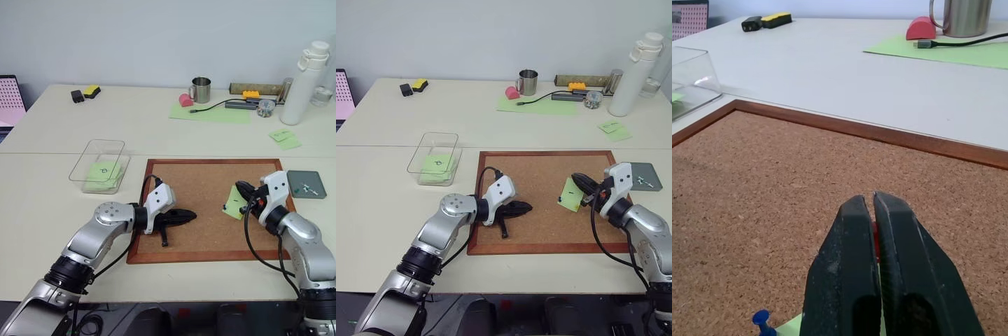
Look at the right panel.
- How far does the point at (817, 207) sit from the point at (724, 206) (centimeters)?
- About 6.4 cm.
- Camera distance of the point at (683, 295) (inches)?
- About 5.8 in.
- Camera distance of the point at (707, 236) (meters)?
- About 0.177 m.
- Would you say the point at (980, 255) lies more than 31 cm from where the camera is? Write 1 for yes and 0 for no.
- 0
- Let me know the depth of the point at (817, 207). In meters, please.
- About 0.185 m.
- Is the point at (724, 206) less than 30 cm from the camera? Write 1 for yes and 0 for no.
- 1
